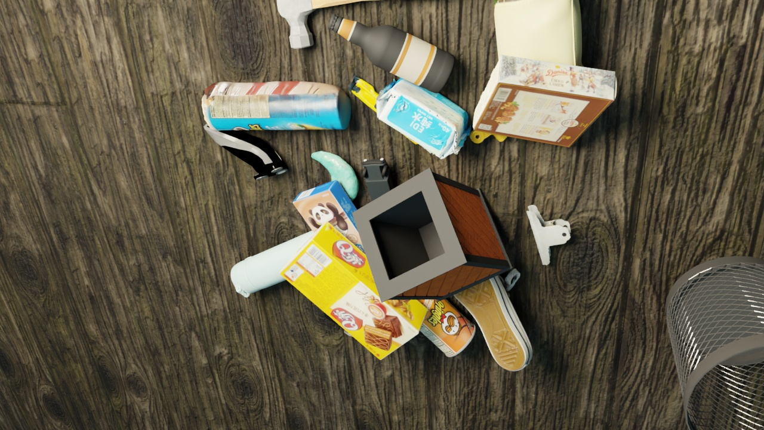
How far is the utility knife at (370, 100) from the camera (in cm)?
86.2
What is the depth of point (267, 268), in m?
0.98
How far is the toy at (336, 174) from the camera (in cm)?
93.0
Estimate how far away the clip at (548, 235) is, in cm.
87.9
